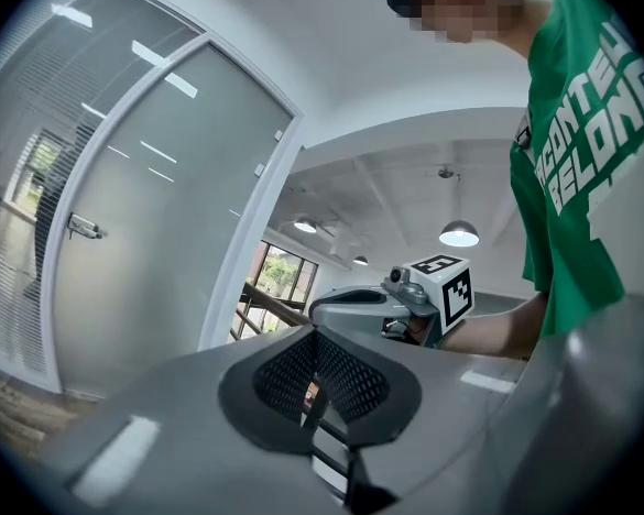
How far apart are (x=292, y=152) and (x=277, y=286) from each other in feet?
15.019

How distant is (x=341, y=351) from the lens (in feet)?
0.263

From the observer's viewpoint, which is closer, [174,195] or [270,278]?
[174,195]

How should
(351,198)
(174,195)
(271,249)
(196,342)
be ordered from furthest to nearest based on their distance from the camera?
1. (271,249)
2. (351,198)
3. (196,342)
4. (174,195)

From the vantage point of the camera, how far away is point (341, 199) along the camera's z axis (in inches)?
153.23

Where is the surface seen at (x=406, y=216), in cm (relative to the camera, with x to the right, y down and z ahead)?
(211.6, -100.5, 380.8)

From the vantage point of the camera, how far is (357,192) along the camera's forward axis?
136.23 inches

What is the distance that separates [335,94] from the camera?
1.319 m

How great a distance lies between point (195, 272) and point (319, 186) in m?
3.346

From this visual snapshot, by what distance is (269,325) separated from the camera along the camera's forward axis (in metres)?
4.990

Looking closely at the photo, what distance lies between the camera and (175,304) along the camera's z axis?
0.746 metres

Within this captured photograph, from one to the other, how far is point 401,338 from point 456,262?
4.50 inches

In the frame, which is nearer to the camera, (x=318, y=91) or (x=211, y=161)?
(x=211, y=161)

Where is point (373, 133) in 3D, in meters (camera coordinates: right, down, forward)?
(0.366, -0.851, 0.948)

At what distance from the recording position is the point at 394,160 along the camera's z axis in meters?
2.488

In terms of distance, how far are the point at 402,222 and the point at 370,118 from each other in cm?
368.3

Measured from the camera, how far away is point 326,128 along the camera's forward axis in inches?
46.08
